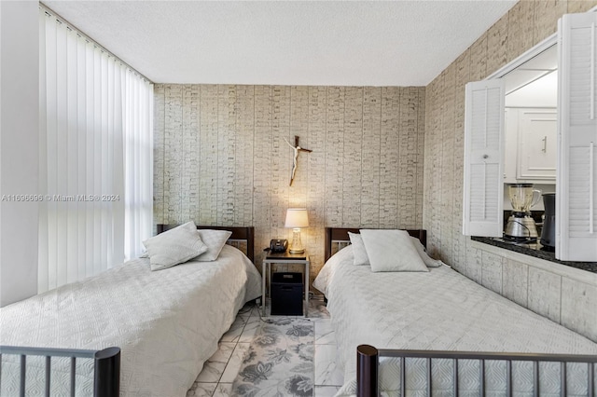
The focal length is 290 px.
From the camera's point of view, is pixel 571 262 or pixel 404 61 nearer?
pixel 571 262

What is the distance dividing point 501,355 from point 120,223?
10.5 feet

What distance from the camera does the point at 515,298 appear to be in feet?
6.75

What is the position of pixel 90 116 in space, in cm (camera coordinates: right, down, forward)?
(-182, -72, 256)

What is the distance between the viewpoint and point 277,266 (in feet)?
11.9

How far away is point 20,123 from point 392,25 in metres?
2.75

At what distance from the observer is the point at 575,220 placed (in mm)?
1375

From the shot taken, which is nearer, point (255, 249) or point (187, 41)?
point (187, 41)

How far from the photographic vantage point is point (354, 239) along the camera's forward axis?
315 cm

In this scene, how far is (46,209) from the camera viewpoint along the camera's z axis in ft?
7.07

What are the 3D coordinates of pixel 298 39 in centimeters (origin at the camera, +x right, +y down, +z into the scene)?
(0, -137, 251)

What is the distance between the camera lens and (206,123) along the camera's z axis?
11.8ft

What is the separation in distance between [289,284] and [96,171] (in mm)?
2154

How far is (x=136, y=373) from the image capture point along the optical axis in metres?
1.29

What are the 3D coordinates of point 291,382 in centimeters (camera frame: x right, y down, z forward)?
(-5, 129, 204)

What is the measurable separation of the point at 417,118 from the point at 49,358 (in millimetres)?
3790

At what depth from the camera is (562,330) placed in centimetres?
154

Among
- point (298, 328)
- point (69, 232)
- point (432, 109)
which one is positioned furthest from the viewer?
point (432, 109)

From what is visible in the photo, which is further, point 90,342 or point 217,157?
point 217,157

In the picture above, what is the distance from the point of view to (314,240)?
11.8 feet

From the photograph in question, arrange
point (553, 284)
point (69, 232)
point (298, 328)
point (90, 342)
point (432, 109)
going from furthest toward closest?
point (432, 109) > point (298, 328) > point (69, 232) > point (553, 284) > point (90, 342)

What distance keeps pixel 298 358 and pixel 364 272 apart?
0.90m

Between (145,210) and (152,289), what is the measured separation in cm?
170
